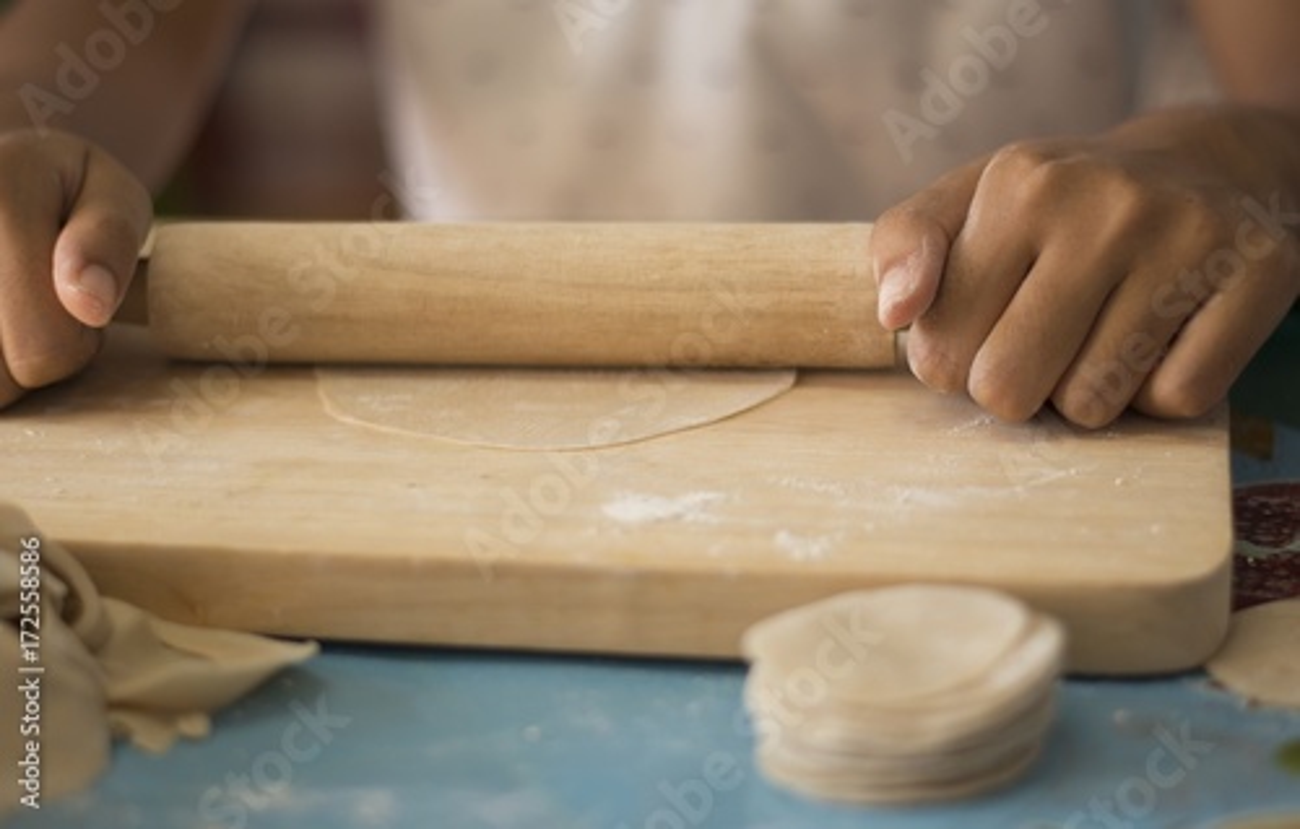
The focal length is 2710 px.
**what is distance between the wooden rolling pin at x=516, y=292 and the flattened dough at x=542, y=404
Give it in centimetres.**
3.8 cm

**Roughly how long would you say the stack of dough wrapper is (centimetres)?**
6.3 cm

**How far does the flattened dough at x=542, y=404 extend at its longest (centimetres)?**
12.4 cm

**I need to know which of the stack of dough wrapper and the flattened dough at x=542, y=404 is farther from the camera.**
The flattened dough

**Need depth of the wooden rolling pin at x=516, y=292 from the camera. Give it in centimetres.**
74.0 cm

